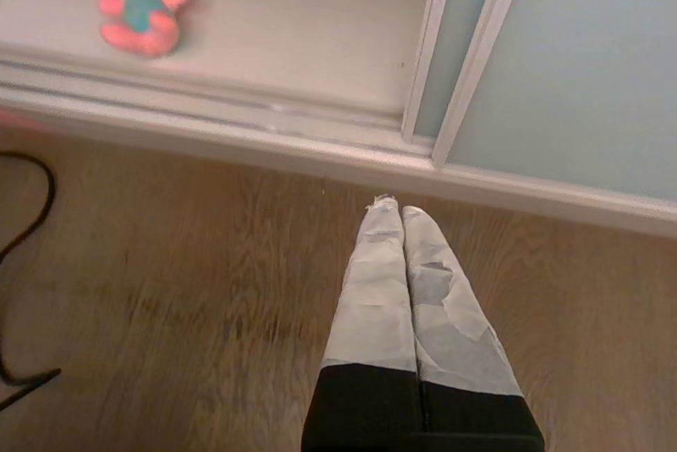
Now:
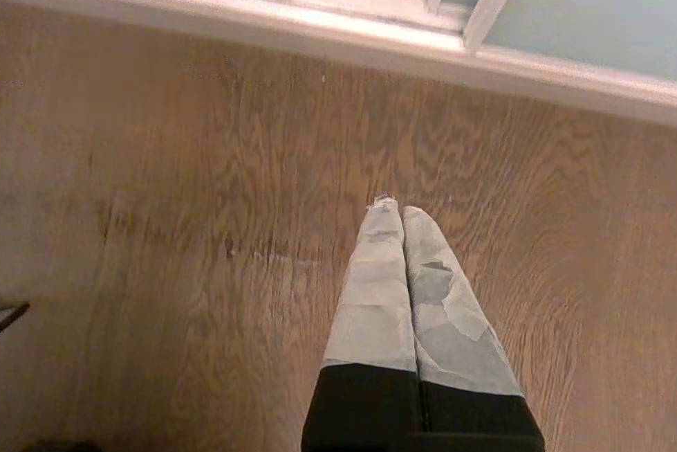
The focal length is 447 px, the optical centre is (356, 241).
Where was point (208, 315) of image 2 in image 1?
[216, 391]
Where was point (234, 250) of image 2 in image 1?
[243, 331]
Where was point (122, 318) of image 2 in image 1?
[136, 393]
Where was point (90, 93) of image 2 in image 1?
[133, 203]
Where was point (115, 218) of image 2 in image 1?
[141, 303]
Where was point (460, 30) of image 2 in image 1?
[429, 154]
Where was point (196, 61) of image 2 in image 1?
[222, 179]
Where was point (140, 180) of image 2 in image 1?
[166, 271]
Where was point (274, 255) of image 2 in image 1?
[278, 335]
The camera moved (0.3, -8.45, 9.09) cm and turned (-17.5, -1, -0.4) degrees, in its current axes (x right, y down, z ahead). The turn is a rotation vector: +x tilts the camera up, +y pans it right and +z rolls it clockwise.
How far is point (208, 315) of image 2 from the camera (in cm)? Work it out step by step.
In image 1: (216, 391)
Lens distortion: small
Without the rotation = (216, 391) rotated by (17.5, 1, 0.4) degrees = (231, 248)
Disparity in y = 248 - 315 = -67 px
Pixels from centre = 248 - 241 = 7 px
Depth = (focal length * move down - pixels from centre * move ahead) / disparity = (447 * (-8.45) - 7 * 9.09) / (-67) = (-3777.15 - 63.63) / (-67) = -3840.78 / (-67) = 57.3 cm
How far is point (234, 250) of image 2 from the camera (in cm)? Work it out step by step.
In image 1: (243, 331)
Lens distortion: small
Without the rotation = (243, 331) rotated by (17.5, 1, 0.4) degrees = (253, 192)
Disparity in y = 192 - 250 = -58 px
Pixels from centre = 192 - 241 = -49 px
Depth = (focal length * move down - pixels from centre * move ahead) / disparity = (447 * (-8.45) - (-49) * 9.09) / (-58) = (-3777.15 - (-445.41)) / (-58) = -3331.74 / (-58) = 57.4 cm
